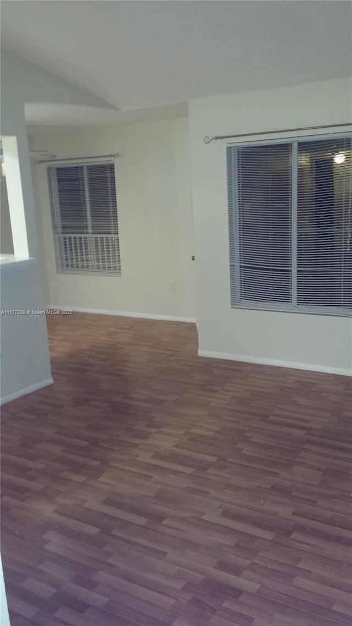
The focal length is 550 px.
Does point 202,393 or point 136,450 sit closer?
point 136,450

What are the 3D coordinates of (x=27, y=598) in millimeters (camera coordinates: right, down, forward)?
(-579, 1113, 2156)

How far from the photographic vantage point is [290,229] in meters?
4.49

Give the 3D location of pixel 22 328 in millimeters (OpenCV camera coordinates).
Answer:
(-1199, 122, 4309)

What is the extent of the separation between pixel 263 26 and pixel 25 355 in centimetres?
288

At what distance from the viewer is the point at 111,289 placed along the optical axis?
7043 millimetres

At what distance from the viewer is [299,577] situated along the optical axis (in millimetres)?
2184

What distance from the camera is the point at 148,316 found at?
22.3 feet

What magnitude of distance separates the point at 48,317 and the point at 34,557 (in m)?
5.07

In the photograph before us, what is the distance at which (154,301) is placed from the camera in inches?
264

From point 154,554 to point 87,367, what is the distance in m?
2.78

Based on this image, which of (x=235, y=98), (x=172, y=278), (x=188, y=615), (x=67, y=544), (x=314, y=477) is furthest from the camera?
(x=172, y=278)

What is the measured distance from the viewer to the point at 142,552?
7.84 feet

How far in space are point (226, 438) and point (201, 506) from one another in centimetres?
77

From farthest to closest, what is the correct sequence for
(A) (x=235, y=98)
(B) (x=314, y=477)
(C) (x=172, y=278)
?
(C) (x=172, y=278), (A) (x=235, y=98), (B) (x=314, y=477)

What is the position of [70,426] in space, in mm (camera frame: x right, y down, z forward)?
(-714, 770, 3746)

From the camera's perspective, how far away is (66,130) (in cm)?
671

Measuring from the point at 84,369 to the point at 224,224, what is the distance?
1.78 metres

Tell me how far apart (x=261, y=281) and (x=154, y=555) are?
284 centimetres

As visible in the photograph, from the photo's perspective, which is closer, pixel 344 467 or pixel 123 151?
pixel 344 467

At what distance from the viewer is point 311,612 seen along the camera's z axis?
1998mm

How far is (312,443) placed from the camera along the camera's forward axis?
331 centimetres

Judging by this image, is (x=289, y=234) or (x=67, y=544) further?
(x=289, y=234)
